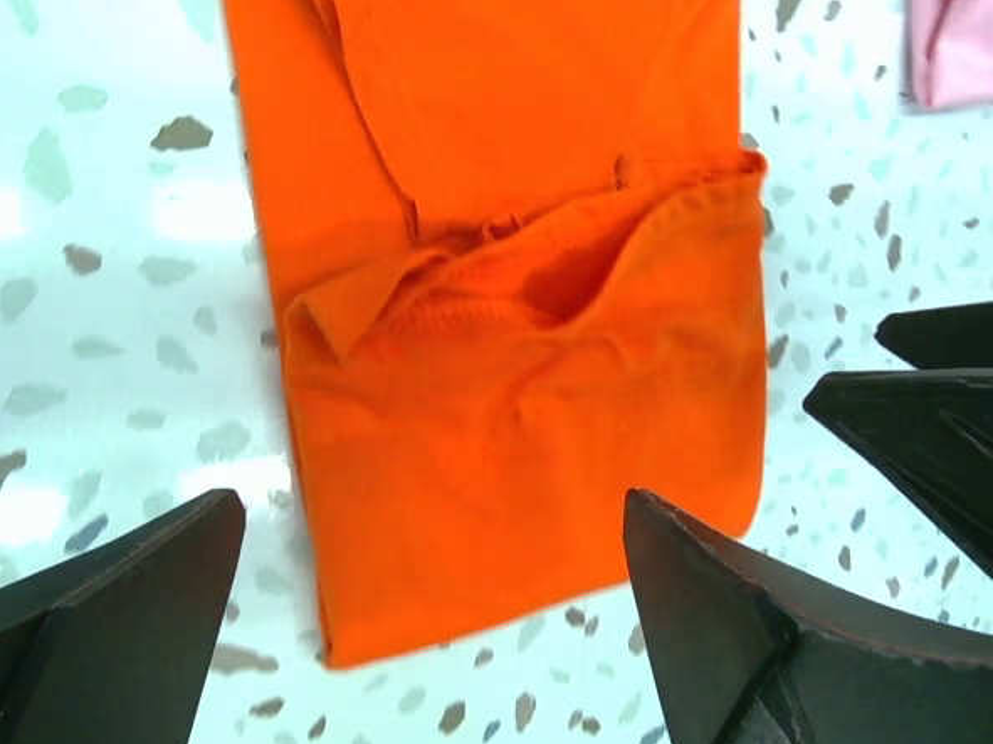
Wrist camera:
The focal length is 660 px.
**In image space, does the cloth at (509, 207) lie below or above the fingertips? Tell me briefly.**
The cloth at (509, 207) appears above the fingertips in the camera image.

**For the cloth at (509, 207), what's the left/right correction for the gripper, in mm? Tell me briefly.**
26 millimetres to the right.

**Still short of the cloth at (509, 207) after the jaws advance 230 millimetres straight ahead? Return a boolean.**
false

